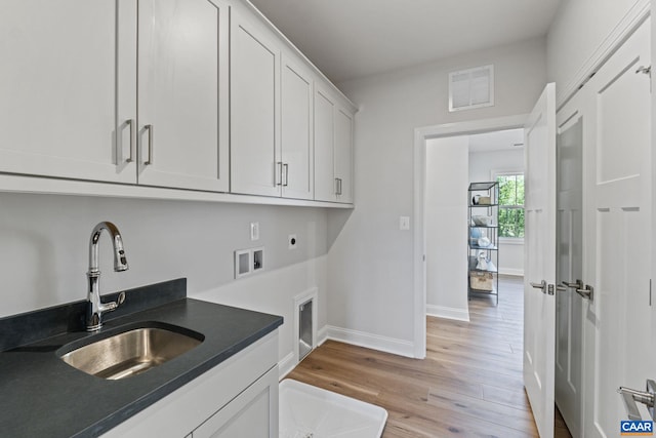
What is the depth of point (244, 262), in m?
1.892
